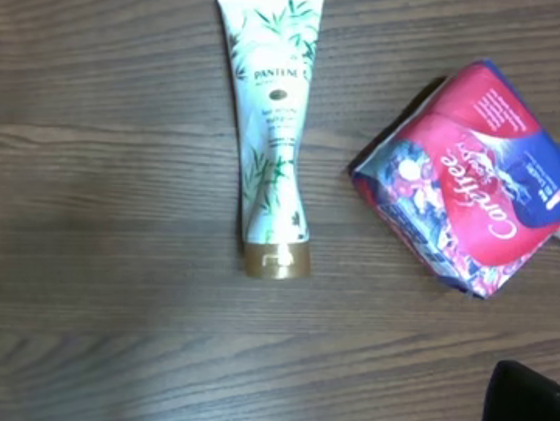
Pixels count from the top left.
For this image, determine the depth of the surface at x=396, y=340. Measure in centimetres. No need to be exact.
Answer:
Around 43 cm.
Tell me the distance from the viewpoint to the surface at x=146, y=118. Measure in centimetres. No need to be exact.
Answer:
38 cm, roughly.
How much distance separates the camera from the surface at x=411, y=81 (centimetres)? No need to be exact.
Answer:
I'd say 42 cm.
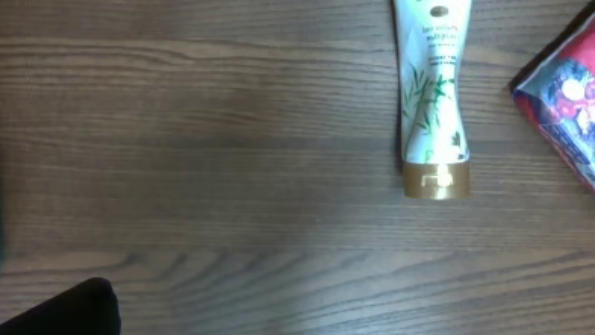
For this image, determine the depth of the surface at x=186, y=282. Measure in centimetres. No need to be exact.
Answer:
Around 41 cm.
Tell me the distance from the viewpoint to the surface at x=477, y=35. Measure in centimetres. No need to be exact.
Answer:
36 cm, roughly.
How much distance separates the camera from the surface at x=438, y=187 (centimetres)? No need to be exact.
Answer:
I'd say 33 cm.
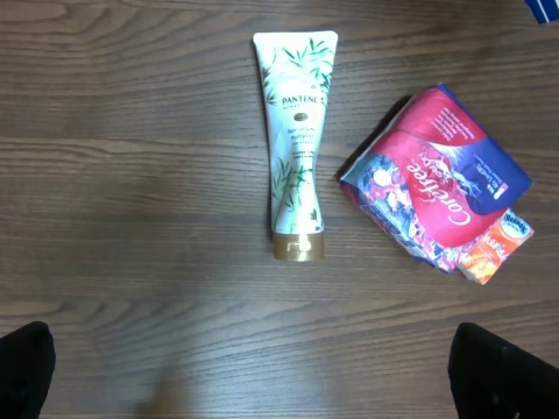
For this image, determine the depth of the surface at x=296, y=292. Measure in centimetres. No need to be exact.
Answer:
Around 40 cm.
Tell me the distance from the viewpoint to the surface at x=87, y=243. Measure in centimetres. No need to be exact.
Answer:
36 cm, roughly.
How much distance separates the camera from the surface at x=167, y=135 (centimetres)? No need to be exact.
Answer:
I'd say 36 cm.
